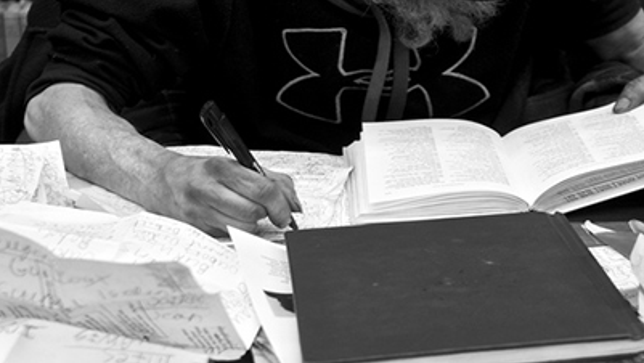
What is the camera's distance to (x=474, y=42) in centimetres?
169

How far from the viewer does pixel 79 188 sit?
4.19ft

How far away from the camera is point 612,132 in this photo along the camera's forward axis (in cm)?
132

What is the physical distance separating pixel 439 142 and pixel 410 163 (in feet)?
0.24

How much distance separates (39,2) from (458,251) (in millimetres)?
848

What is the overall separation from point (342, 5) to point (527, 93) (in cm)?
40

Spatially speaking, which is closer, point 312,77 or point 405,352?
point 405,352

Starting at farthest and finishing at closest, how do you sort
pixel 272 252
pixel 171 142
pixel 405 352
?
pixel 171 142
pixel 272 252
pixel 405 352

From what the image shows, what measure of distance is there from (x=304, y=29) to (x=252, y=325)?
719mm

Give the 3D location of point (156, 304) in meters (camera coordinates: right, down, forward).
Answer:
(-0.12, 0.09, 0.90)

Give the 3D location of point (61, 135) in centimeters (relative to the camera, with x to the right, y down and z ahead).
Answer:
(-29, -5, 138)

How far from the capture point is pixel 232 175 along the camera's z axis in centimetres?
116

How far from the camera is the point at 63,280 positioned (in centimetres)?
90

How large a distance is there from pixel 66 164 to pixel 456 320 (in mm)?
597

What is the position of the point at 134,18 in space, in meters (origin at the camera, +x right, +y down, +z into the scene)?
(-0.23, -0.20, 1.48)

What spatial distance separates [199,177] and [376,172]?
184mm

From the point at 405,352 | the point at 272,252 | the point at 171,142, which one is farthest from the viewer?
the point at 171,142

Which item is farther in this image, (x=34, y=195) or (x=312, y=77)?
(x=312, y=77)

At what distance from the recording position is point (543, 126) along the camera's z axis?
1385 millimetres

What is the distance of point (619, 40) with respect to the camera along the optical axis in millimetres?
1809

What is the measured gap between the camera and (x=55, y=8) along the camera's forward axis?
160 cm

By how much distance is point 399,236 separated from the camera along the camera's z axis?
1.05 meters

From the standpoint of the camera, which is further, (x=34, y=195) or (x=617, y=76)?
(x=617, y=76)
